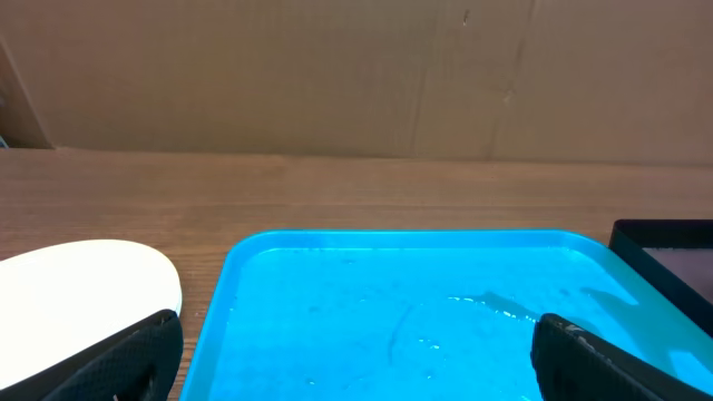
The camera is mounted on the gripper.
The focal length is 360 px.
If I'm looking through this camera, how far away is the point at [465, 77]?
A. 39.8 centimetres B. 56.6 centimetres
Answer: B
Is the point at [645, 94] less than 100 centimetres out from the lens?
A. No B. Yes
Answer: B
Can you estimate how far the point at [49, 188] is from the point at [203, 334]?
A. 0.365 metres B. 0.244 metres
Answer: A
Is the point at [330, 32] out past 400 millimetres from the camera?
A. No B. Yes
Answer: B
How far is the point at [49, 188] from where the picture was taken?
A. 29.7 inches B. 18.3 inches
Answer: B
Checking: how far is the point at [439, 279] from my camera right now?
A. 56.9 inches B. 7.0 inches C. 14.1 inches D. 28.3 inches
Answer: C
